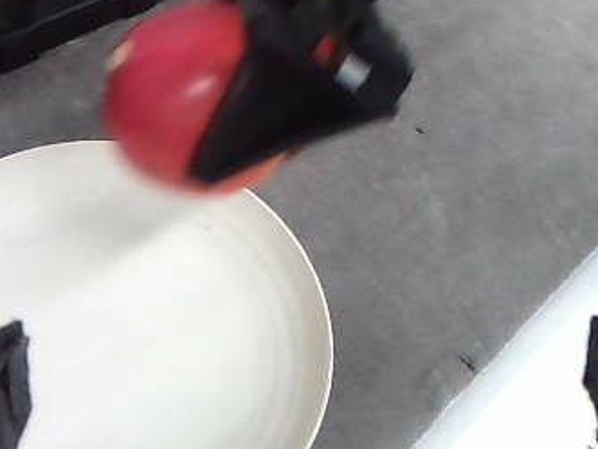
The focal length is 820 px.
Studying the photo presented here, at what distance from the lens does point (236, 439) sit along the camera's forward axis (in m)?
0.38

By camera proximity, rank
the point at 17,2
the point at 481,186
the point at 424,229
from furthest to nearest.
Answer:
the point at 481,186 → the point at 424,229 → the point at 17,2

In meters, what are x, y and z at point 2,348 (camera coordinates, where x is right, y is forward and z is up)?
(-0.041, 0.116, -0.017)

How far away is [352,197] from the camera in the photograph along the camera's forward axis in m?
0.48

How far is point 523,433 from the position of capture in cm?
43.2

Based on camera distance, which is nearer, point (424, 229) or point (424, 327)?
point (424, 327)

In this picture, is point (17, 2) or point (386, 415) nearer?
point (386, 415)

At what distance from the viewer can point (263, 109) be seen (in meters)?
0.30

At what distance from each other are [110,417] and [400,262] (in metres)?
0.18

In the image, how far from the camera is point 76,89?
18.52 inches

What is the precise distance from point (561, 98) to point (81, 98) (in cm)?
34.0

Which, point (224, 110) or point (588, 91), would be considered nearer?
point (224, 110)

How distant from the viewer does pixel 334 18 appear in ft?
0.97

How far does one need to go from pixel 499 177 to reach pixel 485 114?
2.17 inches

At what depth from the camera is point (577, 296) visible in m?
0.49

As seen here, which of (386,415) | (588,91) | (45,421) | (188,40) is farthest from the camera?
(588,91)

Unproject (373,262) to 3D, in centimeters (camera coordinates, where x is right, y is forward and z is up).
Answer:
(4.2, 46.3, -2.1)

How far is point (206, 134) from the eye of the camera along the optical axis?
0.30m

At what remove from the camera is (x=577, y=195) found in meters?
0.54

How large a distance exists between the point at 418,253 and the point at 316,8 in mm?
212

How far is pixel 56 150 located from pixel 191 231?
0.08 meters

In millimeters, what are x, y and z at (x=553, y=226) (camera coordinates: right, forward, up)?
(161, 516, -1)

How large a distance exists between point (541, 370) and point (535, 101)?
212 mm
